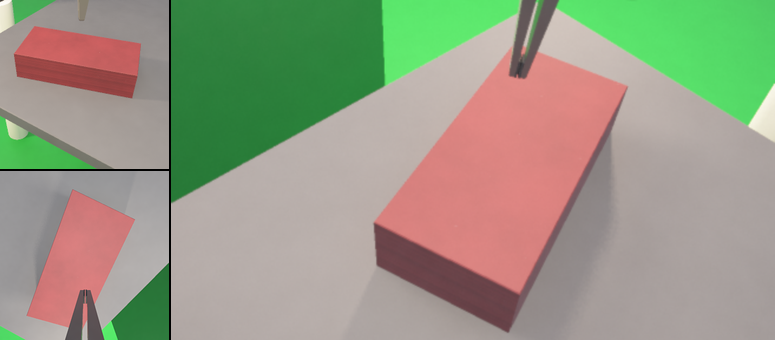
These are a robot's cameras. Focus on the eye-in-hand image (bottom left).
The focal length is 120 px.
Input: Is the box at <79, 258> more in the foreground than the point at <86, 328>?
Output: yep
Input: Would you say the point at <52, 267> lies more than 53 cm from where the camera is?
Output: nope
